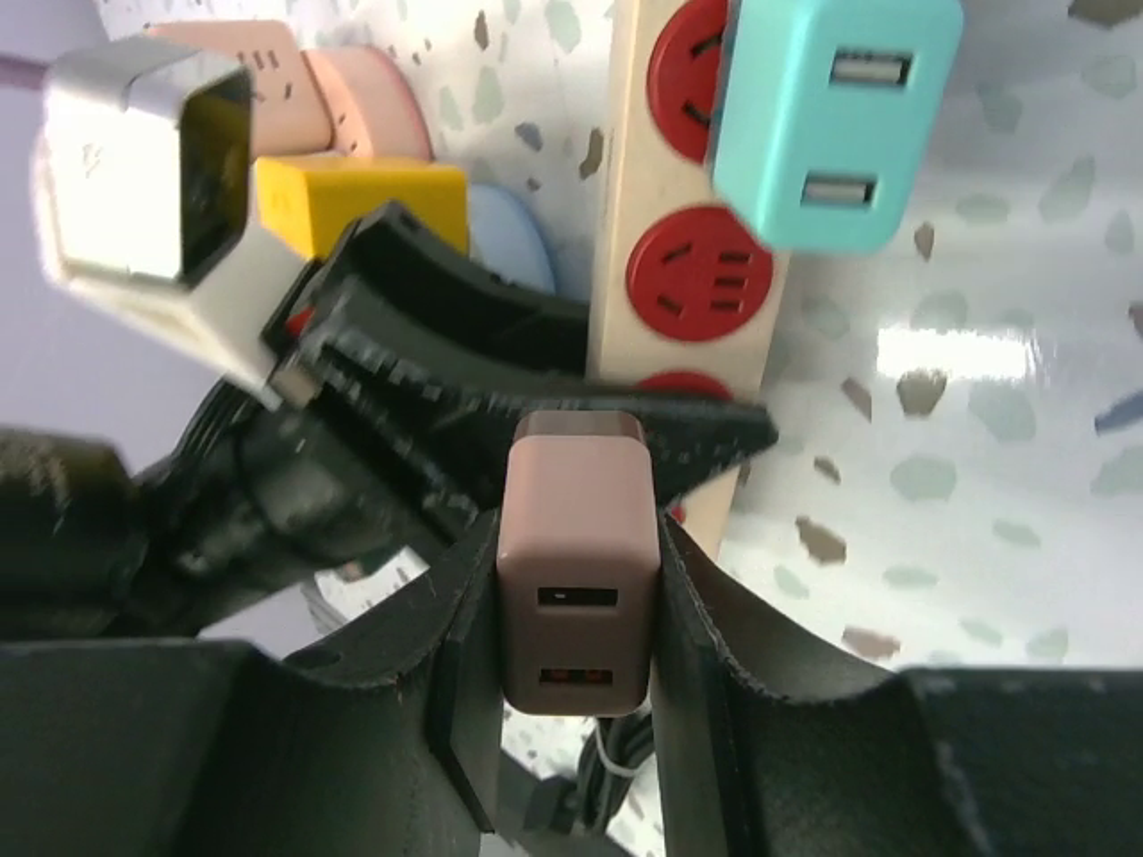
the pinkish-brown USB plug at (577, 557) width, estimated (centimetres) = 2.4
range the yellow cube at (311, 195) to the blue adapter at (831, 81) (centimetres) = 17.1
physical length of the pinkish-brown USB plug at (577, 557) (centimetres) = 5.2
